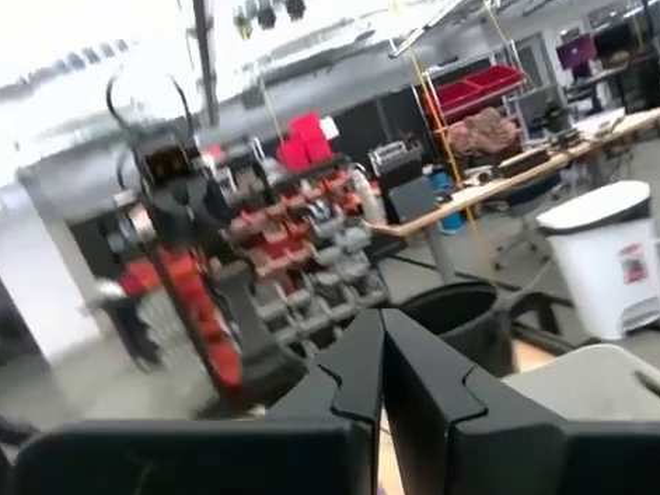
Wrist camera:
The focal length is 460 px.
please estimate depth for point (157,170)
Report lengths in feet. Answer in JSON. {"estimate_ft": 1.6}
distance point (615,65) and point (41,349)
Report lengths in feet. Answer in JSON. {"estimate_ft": 22.6}
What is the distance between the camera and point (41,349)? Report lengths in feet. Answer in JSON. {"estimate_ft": 14.5}
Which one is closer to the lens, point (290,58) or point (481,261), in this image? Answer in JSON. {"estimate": "point (481,261)"}
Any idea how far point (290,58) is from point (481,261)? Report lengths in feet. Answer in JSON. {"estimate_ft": 8.8}
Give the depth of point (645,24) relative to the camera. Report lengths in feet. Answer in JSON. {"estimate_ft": 16.8}
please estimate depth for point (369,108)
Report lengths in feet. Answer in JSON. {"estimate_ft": 15.2}
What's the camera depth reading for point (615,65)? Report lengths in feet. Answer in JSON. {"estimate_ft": 16.8}
